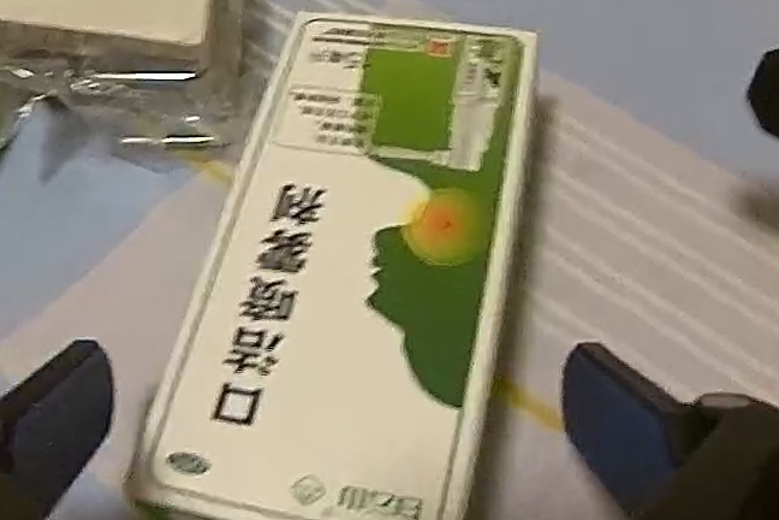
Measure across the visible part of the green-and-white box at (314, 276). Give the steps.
Physical size ≈ 5.5 cm
Endpoints: (209, 254), (506, 318)
Size in pixels = sqrt((506 - 209)^2 + (318 - 254)^2) = 304 px
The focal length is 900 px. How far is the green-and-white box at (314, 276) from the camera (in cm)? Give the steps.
Distance from the camera = focal length * physical size / size in pixels = 900 * 5.5 / 304 = 16.3 cm
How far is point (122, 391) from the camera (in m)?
0.183
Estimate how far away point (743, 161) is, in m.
0.201
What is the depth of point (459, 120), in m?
0.178
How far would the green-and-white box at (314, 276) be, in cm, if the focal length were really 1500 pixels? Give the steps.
Distance from the camera = focal length * physical size / size in pixels = 1500 * 5.5 / 304 = 27.1 cm
